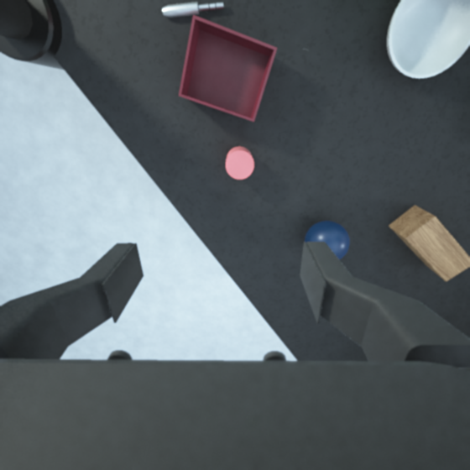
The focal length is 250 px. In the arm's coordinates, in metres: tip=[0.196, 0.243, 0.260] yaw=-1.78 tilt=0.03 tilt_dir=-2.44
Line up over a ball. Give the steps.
Ball: pixel (330, 237)
Spot straight below the gripper: (229, 159)
Error right in the picture ≈ 0.146 m
Error up in the picture ≈ -0.108 m
Picture right, in the arm's axes = (cos(yaw), sin(yaw)) = (cos(-1.78), sin(-1.78)) = (-0.208, -0.978)
Picture up, in the arm's axes = (-sin(yaw), cos(yaw)) = (0.978, -0.208)
Move = error right * picture right + error up * picture up = 0.146 * (-0.208, -0.978) + (-0.108) * (0.978, -0.208) = (-0.136, -0.120) m
Goal = tip + move = (0.196, 0.243) + (-0.136, -0.120) = (0.060, 0.123) m
Distance to move = sqrt((-0.136)^2 + (-0.120)^2) = 0.181 m
Lined up already (within 0.02 m)? 0.181 >= 0.02, so no
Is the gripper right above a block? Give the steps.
Block: pixel (431, 242)
Spot straight below the gripper: (229, 159)
Error right in the picture ≈ 0.307 m
Error up in the picture ≈ -0.127 m
Picture right, in the arm's axes = (cos(yaw), sin(yaw)) = (cos(-1.78), sin(-1.78)) = (-0.208, -0.978)
Picture up, in the arm's axes = (-sin(yaw), cos(yaw)) = (0.978, -0.208)
Move = error right * picture right + error up * picture up = 0.307 * (-0.208, -0.978) + (-0.127) * (0.978, -0.208) = (-0.188, -0.274) m
Goal = tip + move = (0.196, 0.243) + (-0.188, -0.274) = (0.008, -0.031) m
Distance to move = sqrt((-0.188)^2 + (-0.274)^2) = 0.332 m
Lined up (within 0.02 m)? 0.332 >= 0.02, so no
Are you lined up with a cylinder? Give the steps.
Cylinder: pixel (239, 163)
Spot straight below the gripper: (229, 159)
Error right in the picture ≈ 0.014 m
Error up in the picture ≈ -0.005 m
Picture right, in the arm's axes = (cos(yaw), sin(yaw)) = (cos(-1.78), sin(-1.78)) = (-0.208, -0.978)
Picture up, in the arm's axes = (-sin(yaw), cos(yaw)) = (0.978, -0.208)
Move = error right * picture right + error up * picture up = 0.014 * (-0.208, -0.978) + (-0.005) * (0.978, -0.208) = (-0.008, -0.013) m
Goal = tip + move = (0.196, 0.243) + (-0.008, -0.013) = (0.188, 0.230) m
Distance to move = sqrt((-0.008)^2 + (-0.013)^2) = 0.015 m
Lined up (within 0.02 m)? 0.015 < 0.02, so yes
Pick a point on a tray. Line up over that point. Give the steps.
Tray: pixel (225, 69)
Spot straight below the gripper: (229, 159)
Error right in the picture ≈ -0.003 m
Error up in the picture ≈ 0.105 m
Picture right, in the arm's axes = (cos(yaw), sin(yaw)) = (cos(-1.78), sin(-1.78)) = (-0.208, -0.978)
Picture up, in the arm's axes = (-sin(yaw), cos(yaw)) = (0.978, -0.208)
Move = error right * picture right + error up * picture up = -0.003 * (-0.208, -0.978) + 0.105 * (0.978, -0.208) = (0.103, -0.019) m
Goal = tip + move = (0.196, 0.243) + (0.103, -0.019) = (0.299, 0.224) m
Distance to move = sqrt(0.103^2 + (-0.019)^2) = 0.105 m
Lined up already (within 0.02 m)? 0.105 >= 0.02, so no
